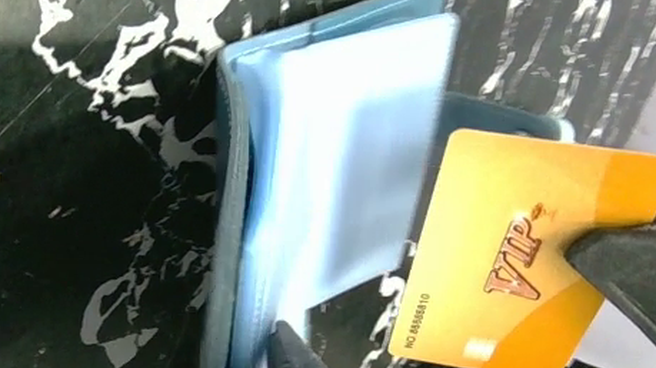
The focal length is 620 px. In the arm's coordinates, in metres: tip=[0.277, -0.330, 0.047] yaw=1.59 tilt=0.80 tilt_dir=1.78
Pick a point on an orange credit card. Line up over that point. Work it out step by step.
Orange credit card: pixel (516, 247)
Spot straight below the gripper: (152, 266)
Gap right in the image ≈ 0.074 m
Gap up in the image ≈ 0.002 m
Image right, in the arm's axes = (cos(yaw), sin(yaw)) = (cos(1.59), sin(1.59)) = (-0.019, 1.000)
Image up, in the arm's axes = (-sin(yaw), cos(yaw)) = (-1.000, -0.019)
Move = gap right * image right + gap up * image up = 0.074 * (-0.019, 1.000) + 0.002 * (-1.000, -0.019) = (-0.003, 0.074) m
New position = tip + move = (0.277, -0.330) + (-0.003, 0.074) = (0.274, -0.256) m
Length of the move = sqrt((-0.003)^2 + 0.074^2) = 0.074 m
Lined up to begin with (within 0.02 m)? 0.074 >= 0.02, so no
